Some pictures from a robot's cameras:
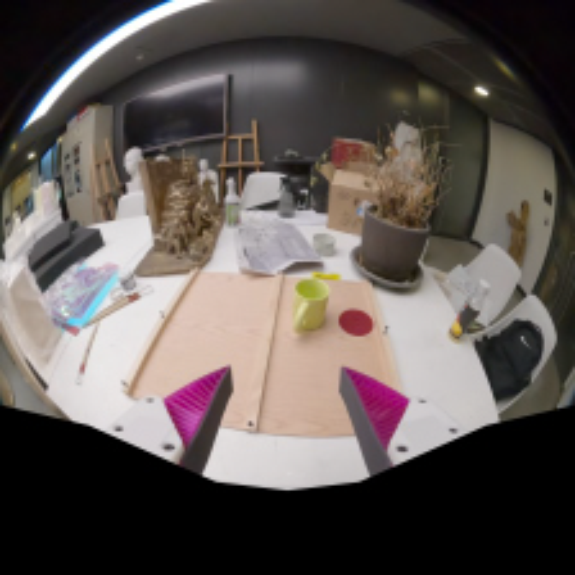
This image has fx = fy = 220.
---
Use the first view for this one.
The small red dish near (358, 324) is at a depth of 53.5 cm.
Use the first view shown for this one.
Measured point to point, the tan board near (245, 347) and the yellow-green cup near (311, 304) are 17.4 cm apart.
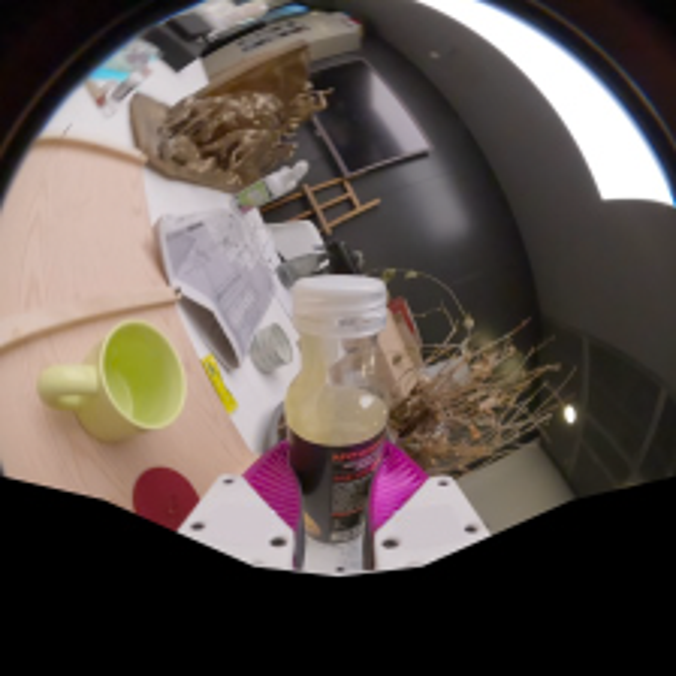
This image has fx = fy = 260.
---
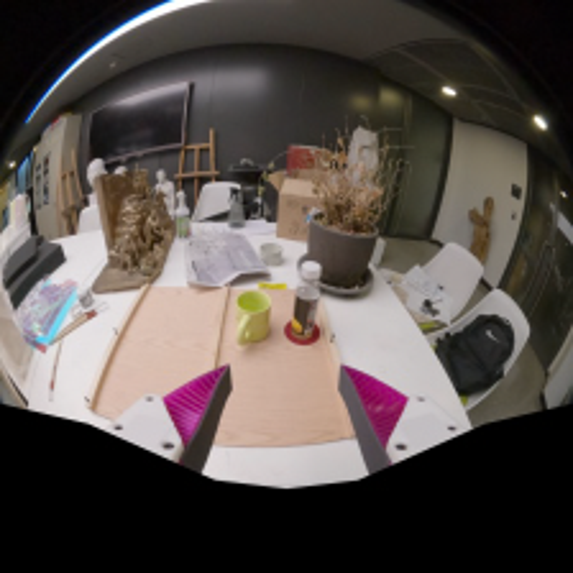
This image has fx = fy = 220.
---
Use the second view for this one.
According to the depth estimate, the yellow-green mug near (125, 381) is 17.9 cm from the camera.
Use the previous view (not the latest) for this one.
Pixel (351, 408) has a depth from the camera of 9.6 cm.
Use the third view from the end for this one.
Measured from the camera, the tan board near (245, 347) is 47.2 cm away.
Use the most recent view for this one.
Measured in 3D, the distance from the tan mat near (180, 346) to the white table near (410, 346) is 59.6 cm.
